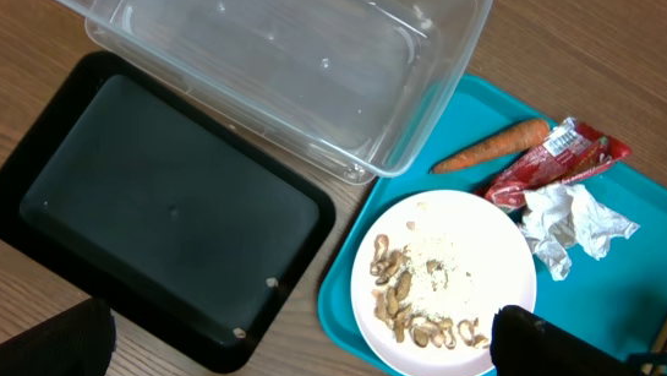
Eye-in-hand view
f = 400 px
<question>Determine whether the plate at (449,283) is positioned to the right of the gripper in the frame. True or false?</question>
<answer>True</answer>
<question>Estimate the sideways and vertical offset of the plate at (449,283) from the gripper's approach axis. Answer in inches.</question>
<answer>The gripper should go 5.7 inches right and 7.6 inches down.</answer>
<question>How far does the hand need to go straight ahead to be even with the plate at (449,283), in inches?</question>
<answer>About 9.4 inches along the axis.</answer>
